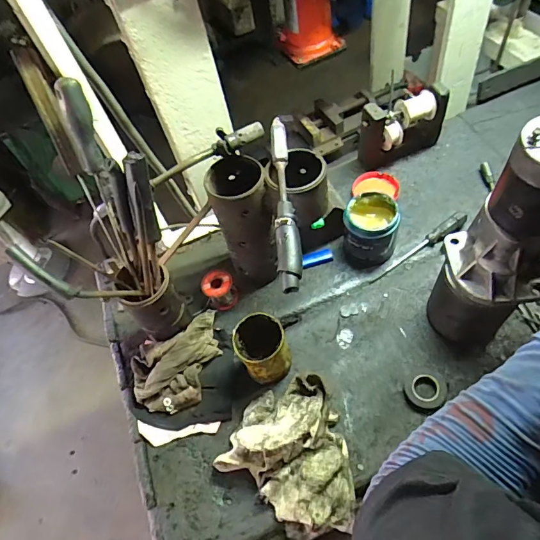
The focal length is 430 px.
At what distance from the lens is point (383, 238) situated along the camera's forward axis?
0.703 metres

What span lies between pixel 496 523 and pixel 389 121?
0.735m

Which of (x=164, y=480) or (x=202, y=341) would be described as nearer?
(x=164, y=480)

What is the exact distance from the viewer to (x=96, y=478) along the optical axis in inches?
60.60

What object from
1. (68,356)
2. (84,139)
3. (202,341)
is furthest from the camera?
(68,356)

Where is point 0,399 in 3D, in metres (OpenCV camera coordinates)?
(-1.127, 0.543, 1.780)

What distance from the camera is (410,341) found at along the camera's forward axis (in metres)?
0.696

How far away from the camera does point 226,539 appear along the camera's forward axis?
0.580 m

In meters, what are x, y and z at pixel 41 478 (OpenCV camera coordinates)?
(-0.825, 0.755, 1.537)

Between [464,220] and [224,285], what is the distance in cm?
44.6

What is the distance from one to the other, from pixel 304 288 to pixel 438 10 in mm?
1124

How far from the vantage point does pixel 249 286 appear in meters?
0.789

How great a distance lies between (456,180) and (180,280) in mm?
579

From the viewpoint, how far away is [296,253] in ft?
1.694

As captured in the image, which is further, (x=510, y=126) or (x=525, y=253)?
(x=510, y=126)

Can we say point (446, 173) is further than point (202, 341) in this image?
Yes

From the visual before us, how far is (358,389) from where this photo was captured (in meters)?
0.671

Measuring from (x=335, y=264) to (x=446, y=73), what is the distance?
0.645 meters

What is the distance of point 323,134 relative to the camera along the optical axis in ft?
3.848

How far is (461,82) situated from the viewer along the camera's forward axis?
110.8 cm

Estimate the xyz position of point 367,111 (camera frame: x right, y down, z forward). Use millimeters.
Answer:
(178, -288, 774)

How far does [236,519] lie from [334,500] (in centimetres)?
14.1

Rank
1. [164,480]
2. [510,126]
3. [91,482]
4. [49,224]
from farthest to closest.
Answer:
[49,224]
[91,482]
[510,126]
[164,480]
